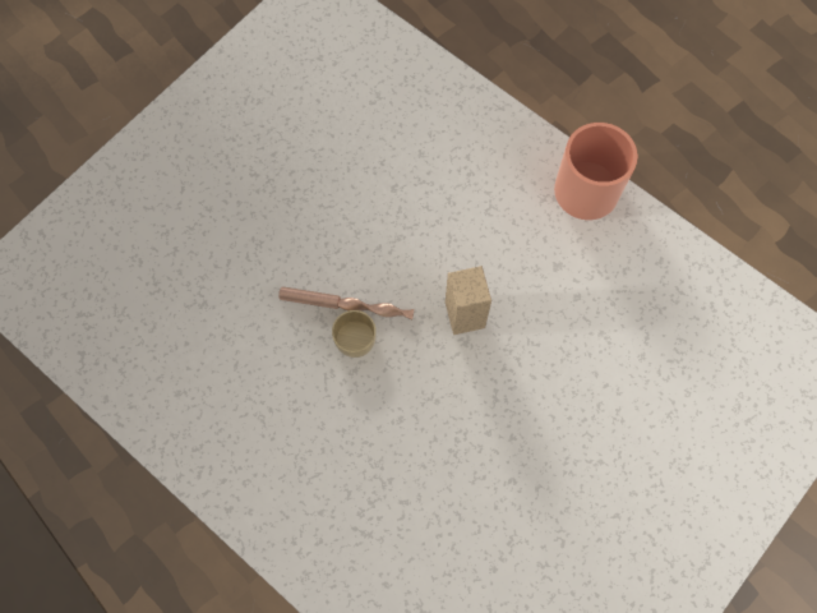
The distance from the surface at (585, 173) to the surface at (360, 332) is 0.236 meters.
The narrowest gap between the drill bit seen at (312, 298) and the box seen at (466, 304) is 0.026 meters.
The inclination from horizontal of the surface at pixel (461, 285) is 0°.
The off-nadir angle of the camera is 20°.
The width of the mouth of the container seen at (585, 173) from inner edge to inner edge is 0.050 meters.
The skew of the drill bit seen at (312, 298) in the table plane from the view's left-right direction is 10°.
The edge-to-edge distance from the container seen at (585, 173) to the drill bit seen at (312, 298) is 0.155 meters.
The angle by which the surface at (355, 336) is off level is 0°.
